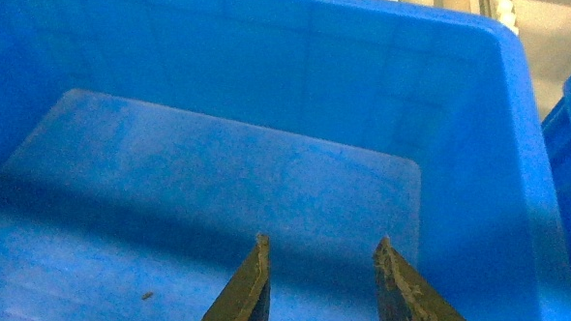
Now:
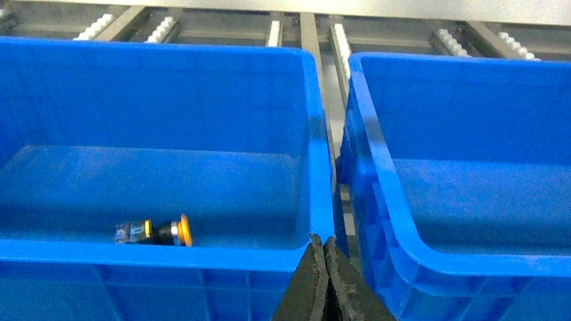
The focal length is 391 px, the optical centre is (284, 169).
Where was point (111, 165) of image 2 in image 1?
[173, 139]
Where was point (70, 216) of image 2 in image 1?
[115, 212]
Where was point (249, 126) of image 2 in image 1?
[370, 117]
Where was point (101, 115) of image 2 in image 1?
[163, 70]
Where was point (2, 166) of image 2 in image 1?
[39, 120]
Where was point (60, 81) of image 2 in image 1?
[108, 18]
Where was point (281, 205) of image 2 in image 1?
[398, 249]
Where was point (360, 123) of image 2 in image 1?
out of view
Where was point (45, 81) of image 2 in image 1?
[89, 15]
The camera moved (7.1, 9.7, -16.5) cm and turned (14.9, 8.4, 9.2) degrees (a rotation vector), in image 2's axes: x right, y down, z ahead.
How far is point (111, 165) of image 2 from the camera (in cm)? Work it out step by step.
Same point in image 1: (173, 139)
Lens distortion: small
Without the rotation = (173, 139) rotated by (-14.9, -8.4, -9.2) degrees = (110, 267)
Disparity in y = 267 − 165 = 102 px
Pixels from centre = 267 − 169 = 98 px
Depth = (focal length × move down − pixels from centre × move ahead) ÷ disparity = (391 × 9.7 − 98 × (-16.5)) ÷ 102 = (3792.7 − (-1617)) ÷ 102 = 5409.7 ÷ 102 = 53.0 cm
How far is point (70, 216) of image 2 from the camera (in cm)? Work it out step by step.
Same point in image 1: (115, 212)
Lens distortion: small
Without the rotation = (115, 212) rotated by (-14.9, -8.4, -9.2) degrees = (44, 366)
Disparity in y = 366 − 216 = 150 px
Pixels from centre = 366 − 169 = 197 px
Depth = (focal length × move down − pixels from centre × move ahead) ÷ disparity = (391 × 9.7 − 197 × (-16.5)) ÷ 150 = (3792.7 − (-3250.5)) ÷ 150 = 7043.2 ÷ 150 = 47.0 cm
